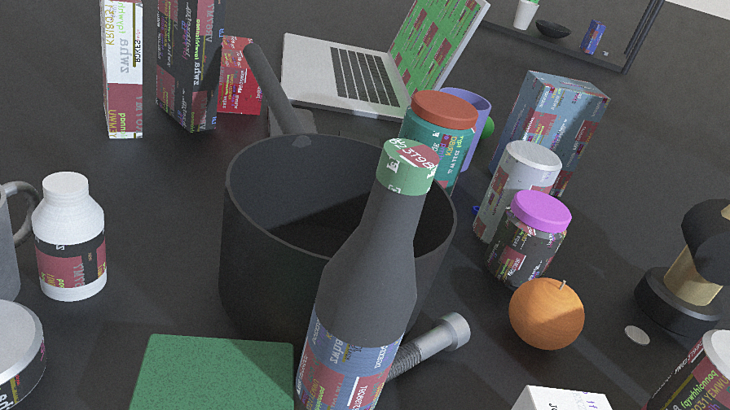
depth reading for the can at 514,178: 59cm.
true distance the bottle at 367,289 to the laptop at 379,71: 82cm.
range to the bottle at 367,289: 29cm.
